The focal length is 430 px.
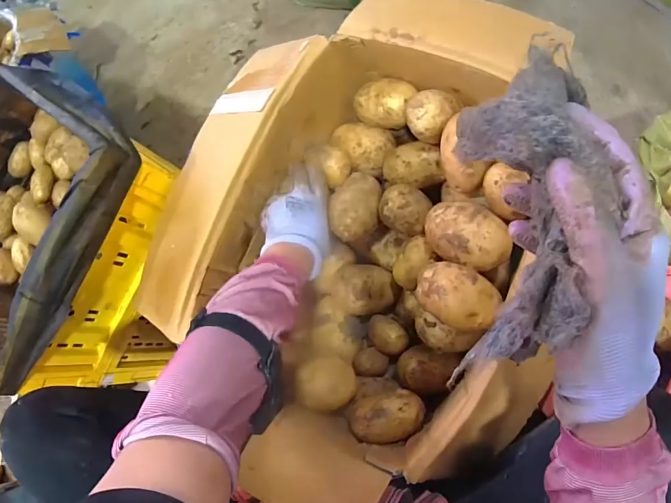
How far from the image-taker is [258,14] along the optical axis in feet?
3.261

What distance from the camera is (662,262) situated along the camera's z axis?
0.552 ft

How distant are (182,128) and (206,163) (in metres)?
0.523

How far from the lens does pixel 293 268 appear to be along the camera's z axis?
0.457 m

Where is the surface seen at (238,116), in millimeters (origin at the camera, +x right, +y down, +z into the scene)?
(-122, -177, 523)

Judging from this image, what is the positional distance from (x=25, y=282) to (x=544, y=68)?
0.572 meters

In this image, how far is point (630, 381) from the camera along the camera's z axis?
0.163m

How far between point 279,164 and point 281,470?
1.268 feet

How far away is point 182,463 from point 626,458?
0.256 meters

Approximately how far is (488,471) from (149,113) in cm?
109.8

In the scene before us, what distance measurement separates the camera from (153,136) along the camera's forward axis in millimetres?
1005

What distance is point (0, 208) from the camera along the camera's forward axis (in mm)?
676

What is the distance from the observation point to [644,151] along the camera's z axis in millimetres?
481

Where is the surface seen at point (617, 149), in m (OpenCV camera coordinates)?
(0.145, -0.057, 0.181)

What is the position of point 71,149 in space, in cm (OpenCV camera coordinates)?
(-49.0, -20.7, 67.4)

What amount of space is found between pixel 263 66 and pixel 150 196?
240mm

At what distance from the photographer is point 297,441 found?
0.428m

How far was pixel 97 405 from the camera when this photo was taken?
1.246 ft
